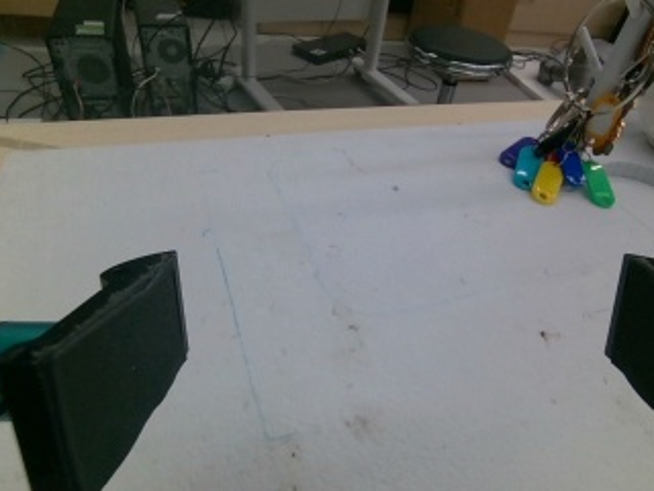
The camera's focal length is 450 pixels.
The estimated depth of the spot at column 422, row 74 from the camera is 2.22 meters.
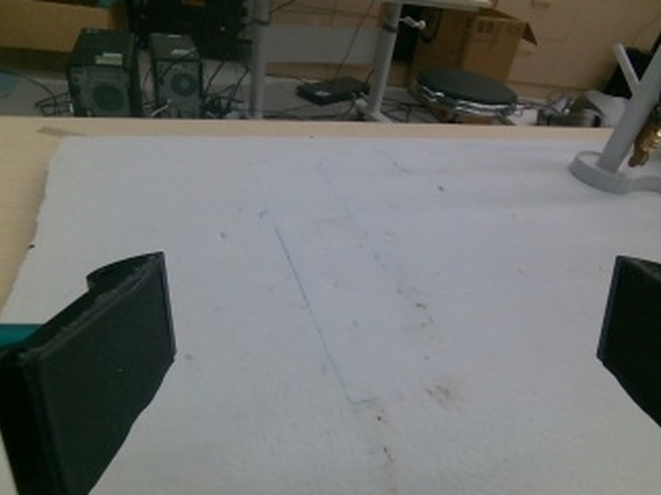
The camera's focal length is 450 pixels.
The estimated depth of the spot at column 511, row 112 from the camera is 1.29 meters.
